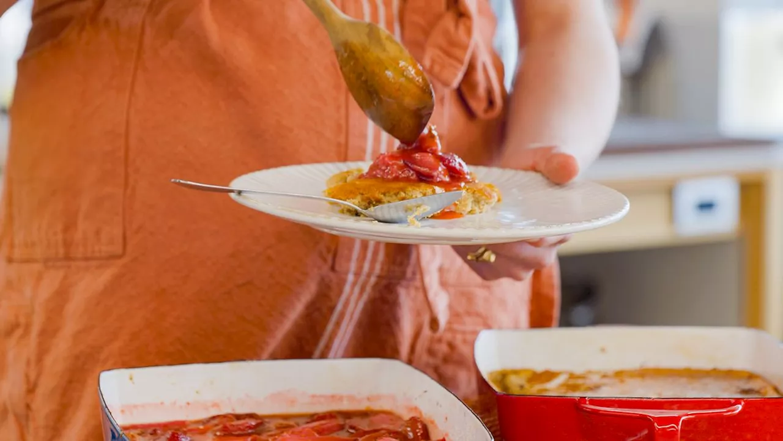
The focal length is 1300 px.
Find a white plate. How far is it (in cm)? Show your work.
Location: (488, 227)
Edge pixels: (231, 196), (626, 211)
Apparent span = sqrt((626 - 231)^2 + (211 - 196)^2) = 395 px
Physical span ≈ 24.0 cm
Distance from the camera = focal length * physical span / apparent span = 1300 * 24.0 / 395 = 79.0 cm
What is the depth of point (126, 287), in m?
0.907
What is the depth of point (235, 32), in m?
0.920
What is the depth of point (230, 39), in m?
0.916
